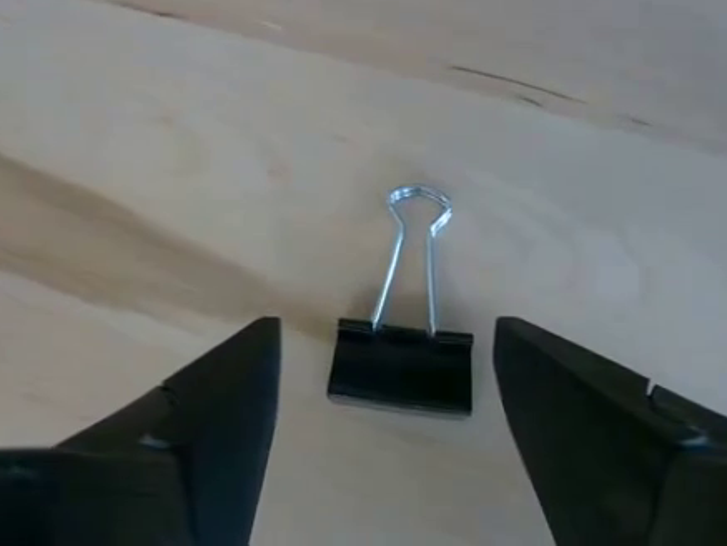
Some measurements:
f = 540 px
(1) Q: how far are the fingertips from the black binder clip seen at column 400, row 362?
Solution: 23 millimeters
